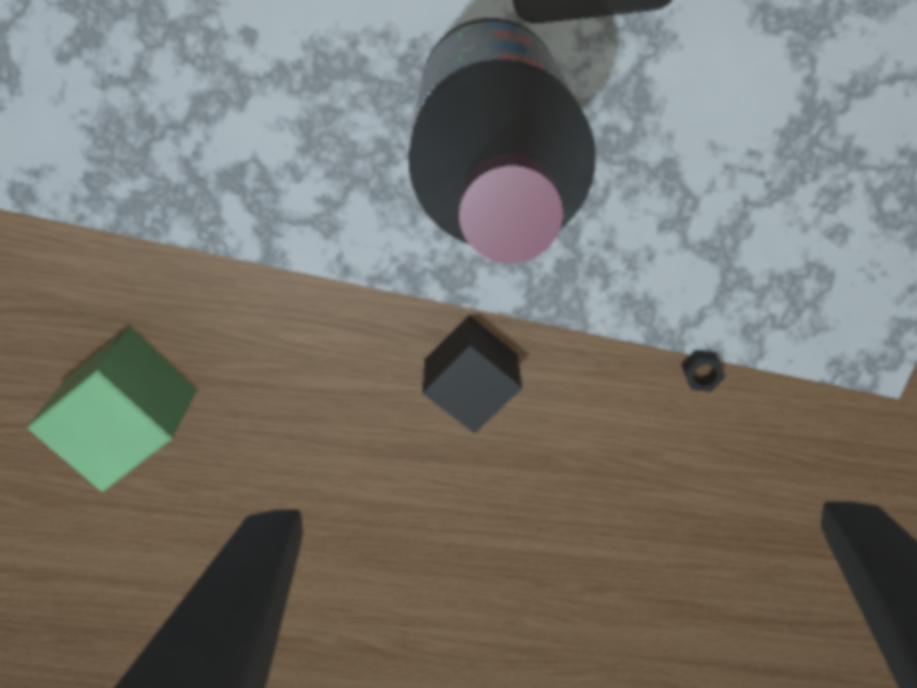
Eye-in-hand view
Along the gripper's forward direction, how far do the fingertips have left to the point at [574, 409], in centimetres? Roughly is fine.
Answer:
Approximately 33 cm.
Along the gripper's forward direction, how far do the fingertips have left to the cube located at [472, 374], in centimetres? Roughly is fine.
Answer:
Approximately 30 cm.
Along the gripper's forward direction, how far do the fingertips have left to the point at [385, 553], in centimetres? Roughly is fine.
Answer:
Approximately 33 cm.
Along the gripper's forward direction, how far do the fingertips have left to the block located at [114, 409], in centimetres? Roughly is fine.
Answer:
Approximately 28 cm.
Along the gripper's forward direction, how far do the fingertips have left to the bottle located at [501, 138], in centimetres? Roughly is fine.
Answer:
Approximately 18 cm.
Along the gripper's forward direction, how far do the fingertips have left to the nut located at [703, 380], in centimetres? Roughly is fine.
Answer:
Approximately 33 cm.
